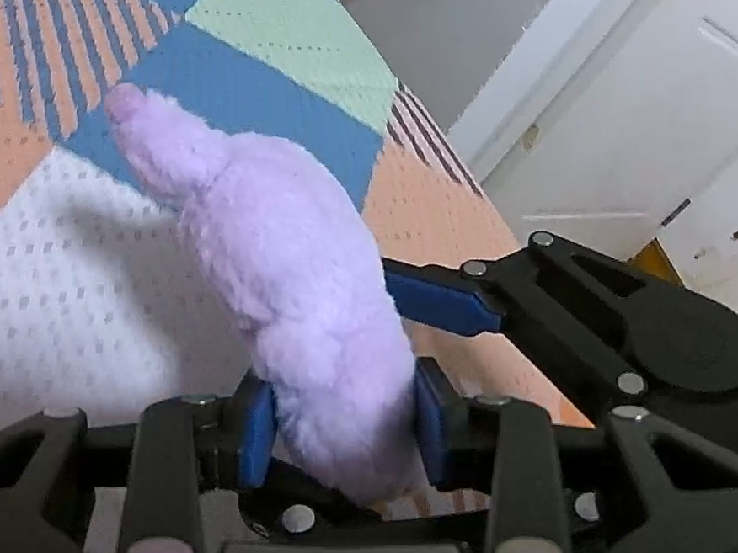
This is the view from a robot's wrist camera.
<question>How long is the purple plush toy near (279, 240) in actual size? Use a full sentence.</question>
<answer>The real-world length of the purple plush toy near (279, 240) comes to approximately 4 inches.</answer>
